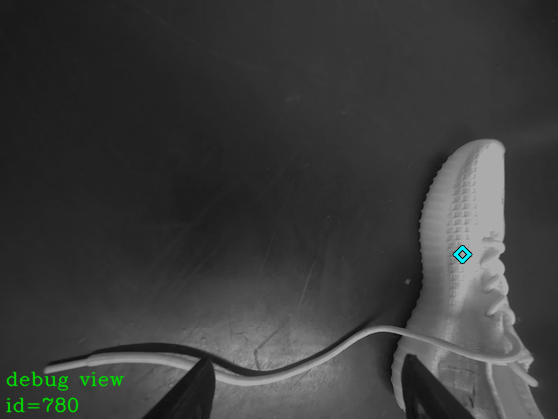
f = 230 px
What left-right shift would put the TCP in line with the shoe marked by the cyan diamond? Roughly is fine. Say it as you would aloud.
right by five inches
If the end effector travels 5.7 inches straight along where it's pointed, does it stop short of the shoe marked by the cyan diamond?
no
